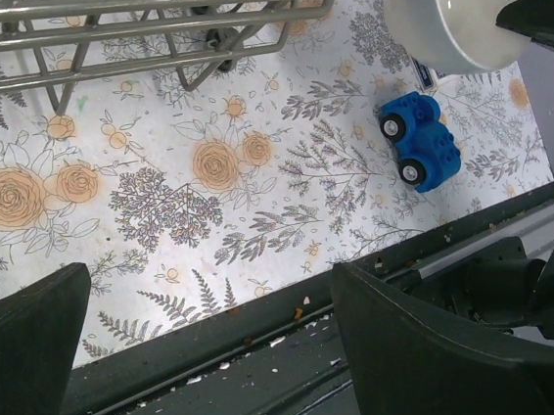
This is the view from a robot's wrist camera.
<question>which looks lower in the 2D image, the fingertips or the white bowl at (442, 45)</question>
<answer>the fingertips</answer>
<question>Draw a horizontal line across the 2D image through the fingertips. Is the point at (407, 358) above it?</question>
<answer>no</answer>
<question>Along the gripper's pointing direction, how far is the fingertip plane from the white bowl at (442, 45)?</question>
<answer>17.7 centimetres</answer>
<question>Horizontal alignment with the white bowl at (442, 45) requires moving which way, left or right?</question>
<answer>right</answer>
